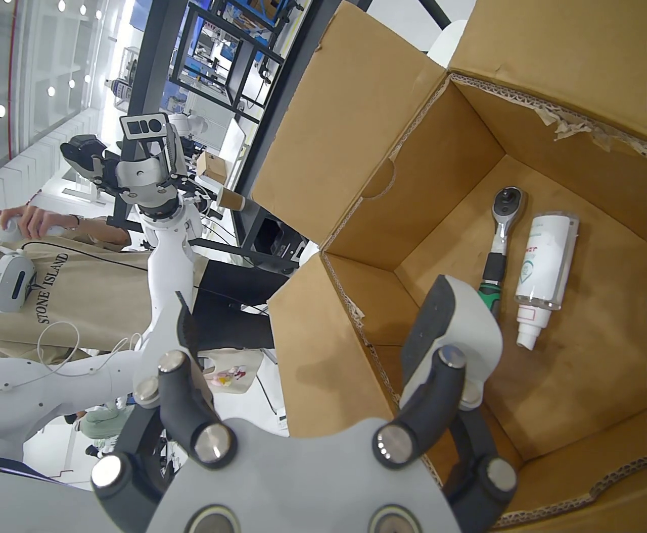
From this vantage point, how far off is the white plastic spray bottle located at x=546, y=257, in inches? 8.9
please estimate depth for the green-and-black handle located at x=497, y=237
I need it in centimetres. 27.8
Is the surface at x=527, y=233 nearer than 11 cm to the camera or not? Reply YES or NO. NO.
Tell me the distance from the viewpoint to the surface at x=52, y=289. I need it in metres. 0.610
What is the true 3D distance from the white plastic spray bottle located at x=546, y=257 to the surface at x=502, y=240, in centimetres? 5.4
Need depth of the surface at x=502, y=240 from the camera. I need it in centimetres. 27.5
